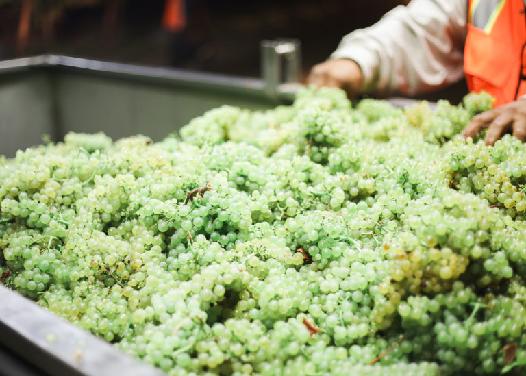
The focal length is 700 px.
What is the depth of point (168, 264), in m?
0.918
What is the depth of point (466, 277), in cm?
85.1
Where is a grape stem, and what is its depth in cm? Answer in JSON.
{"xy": [387, 351], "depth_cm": 84.6}
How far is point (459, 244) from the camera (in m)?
0.834
